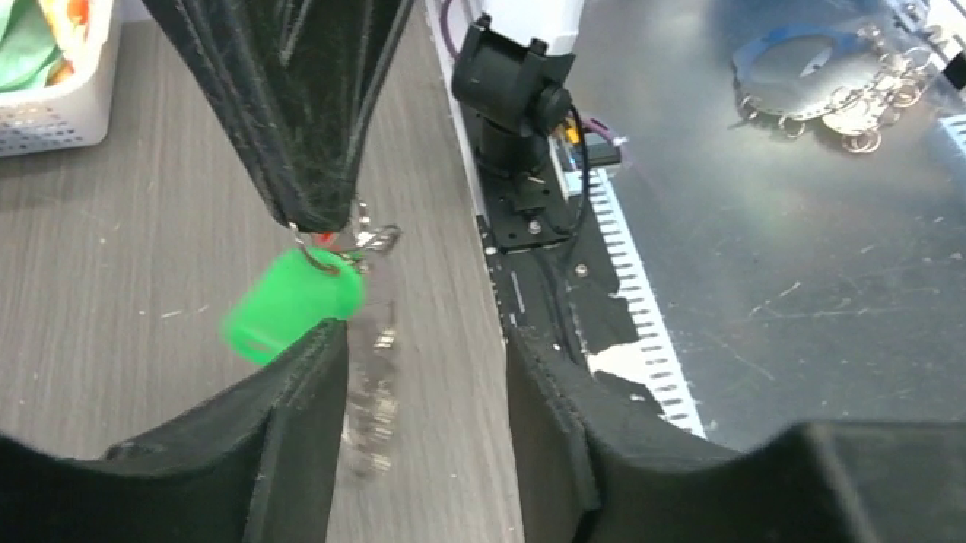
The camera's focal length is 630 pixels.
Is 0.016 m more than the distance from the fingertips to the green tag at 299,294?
No.

